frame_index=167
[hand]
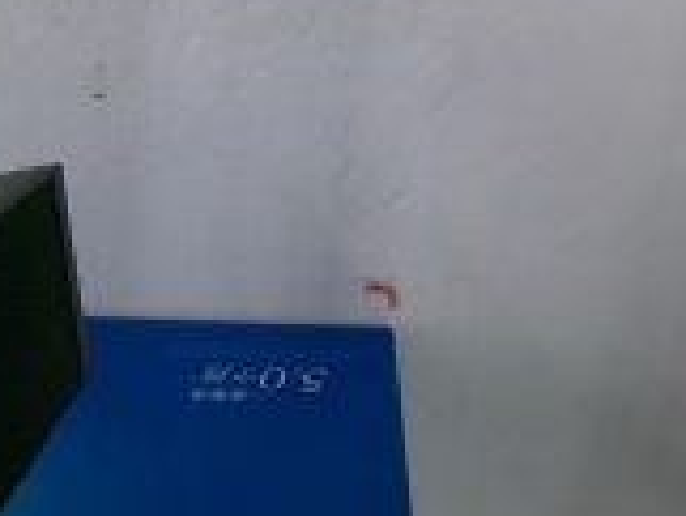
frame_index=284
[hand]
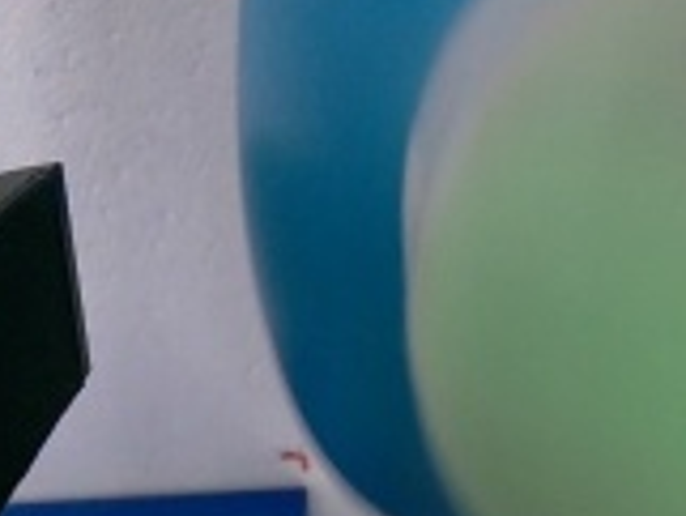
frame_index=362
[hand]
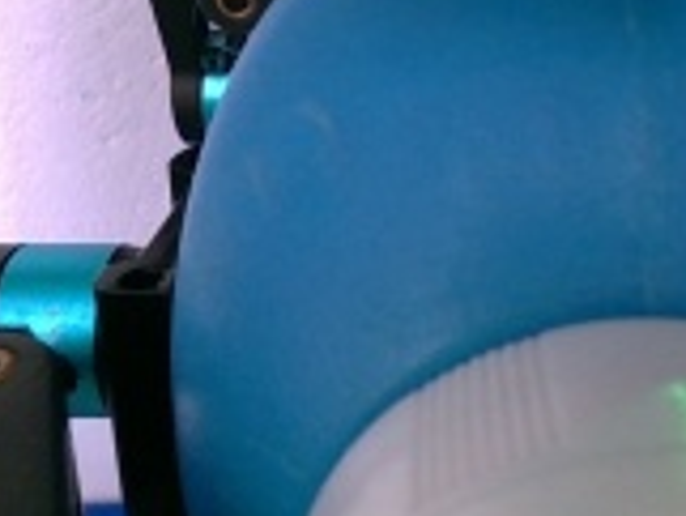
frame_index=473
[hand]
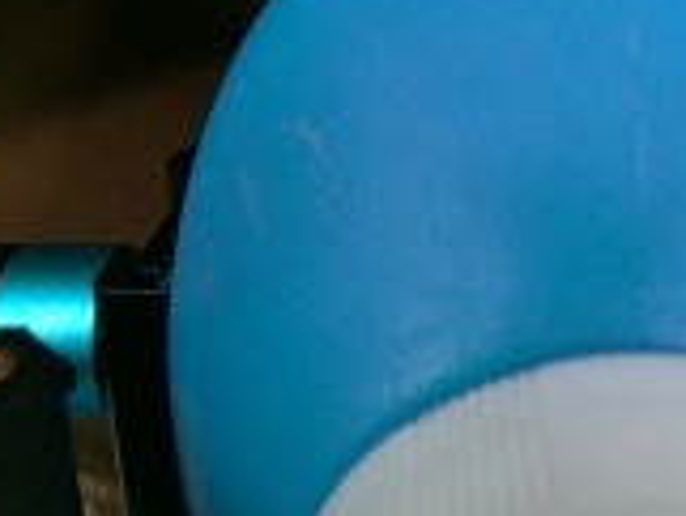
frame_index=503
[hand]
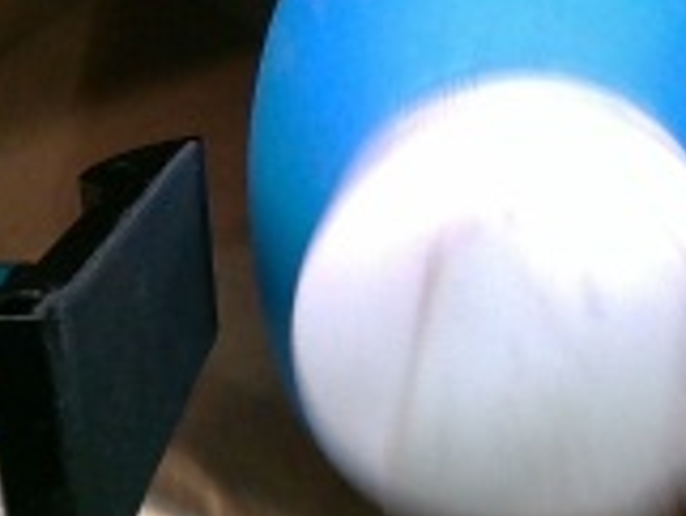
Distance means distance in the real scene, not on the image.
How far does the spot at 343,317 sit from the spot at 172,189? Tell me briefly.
roughly 21 millimeters

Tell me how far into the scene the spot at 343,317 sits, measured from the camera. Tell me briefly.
It's about 90 millimeters away.

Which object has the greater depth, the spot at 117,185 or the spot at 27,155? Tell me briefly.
I think the spot at 27,155.

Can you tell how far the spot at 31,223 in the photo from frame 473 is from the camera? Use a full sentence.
The spot at 31,223 in the photo from frame 473 sits about 134 millimeters away.

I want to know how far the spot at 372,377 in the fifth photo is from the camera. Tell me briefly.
Looks like 94 millimeters.

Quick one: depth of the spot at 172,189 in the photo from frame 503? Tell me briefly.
Somewhere near 92 millimeters.

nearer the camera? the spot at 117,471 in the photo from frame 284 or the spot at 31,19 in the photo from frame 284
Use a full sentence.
That would be the spot at 31,19 in the photo from frame 284.

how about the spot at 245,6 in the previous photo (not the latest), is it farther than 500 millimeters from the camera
No

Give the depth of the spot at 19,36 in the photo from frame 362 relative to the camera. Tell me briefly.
It's roughly 275 millimeters from the lens.

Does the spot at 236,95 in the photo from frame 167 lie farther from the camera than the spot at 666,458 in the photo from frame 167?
No

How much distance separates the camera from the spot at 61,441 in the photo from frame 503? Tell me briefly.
73 millimeters, roughly.

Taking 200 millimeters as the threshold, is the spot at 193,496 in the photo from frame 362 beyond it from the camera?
No

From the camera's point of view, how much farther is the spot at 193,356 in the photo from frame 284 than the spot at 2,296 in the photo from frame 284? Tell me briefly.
216 millimeters.

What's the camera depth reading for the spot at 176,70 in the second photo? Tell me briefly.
270 millimeters, roughly.

